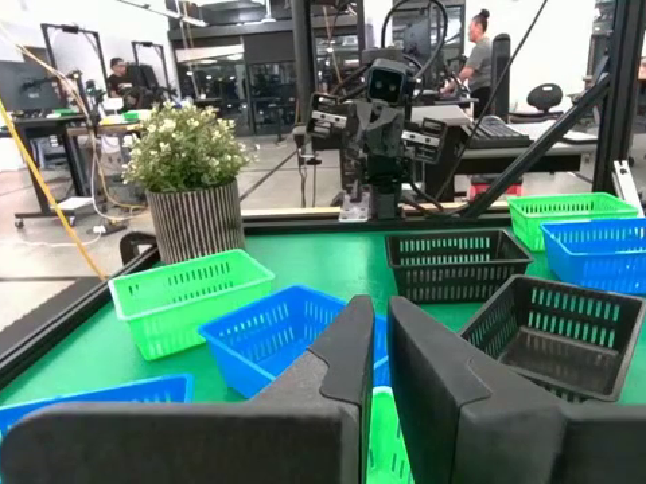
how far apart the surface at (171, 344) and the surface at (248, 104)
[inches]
Best guess: 177.7 in.
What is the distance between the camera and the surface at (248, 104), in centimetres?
Its depth is about 461.9 cm.
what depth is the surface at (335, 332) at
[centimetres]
Approximately 8.4 cm.
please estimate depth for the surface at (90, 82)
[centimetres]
Estimated at 420.0 cm.
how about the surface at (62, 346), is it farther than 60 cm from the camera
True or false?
False.
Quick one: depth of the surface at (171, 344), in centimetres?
Its depth is about 42.9 cm.
